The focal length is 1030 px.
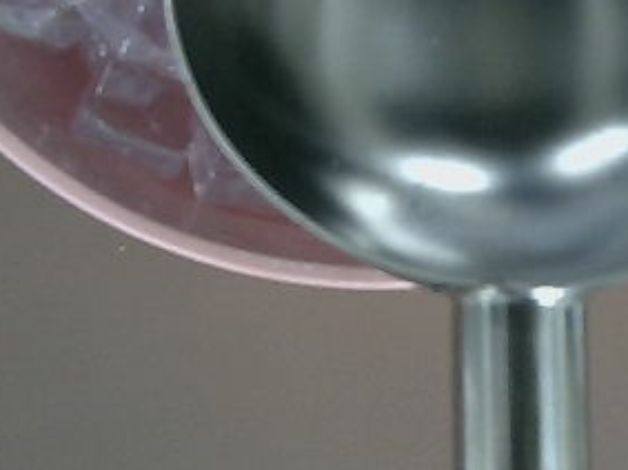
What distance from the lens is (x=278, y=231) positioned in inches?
7.28

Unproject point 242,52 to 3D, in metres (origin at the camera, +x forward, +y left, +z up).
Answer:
(0.139, 0.009, 0.025)

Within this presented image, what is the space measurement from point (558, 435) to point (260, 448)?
0.163m

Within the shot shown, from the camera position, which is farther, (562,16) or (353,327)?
(353,327)

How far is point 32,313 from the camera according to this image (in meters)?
0.271

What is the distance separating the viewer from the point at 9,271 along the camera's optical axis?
272 mm

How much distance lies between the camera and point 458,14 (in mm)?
137

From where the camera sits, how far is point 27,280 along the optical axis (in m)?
0.272

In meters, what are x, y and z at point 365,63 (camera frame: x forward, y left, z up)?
(0.138, -0.007, 0.023)

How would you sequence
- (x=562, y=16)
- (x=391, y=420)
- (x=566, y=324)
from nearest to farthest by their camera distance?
(x=566, y=324), (x=562, y=16), (x=391, y=420)

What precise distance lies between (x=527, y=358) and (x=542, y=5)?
52 mm

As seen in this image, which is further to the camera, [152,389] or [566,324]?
[152,389]

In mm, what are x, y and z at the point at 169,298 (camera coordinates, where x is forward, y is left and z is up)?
(269, 36, -16)

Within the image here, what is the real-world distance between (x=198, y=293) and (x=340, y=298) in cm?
3.6

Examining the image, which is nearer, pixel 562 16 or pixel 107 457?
pixel 562 16

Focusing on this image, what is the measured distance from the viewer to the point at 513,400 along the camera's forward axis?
109 millimetres

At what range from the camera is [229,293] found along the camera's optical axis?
0.268 m

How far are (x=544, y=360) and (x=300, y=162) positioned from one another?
43mm

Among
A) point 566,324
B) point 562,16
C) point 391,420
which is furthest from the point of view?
point 391,420

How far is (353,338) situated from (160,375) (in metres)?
0.050

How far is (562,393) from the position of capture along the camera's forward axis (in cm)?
11.0

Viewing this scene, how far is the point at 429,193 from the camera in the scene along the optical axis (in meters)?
0.132
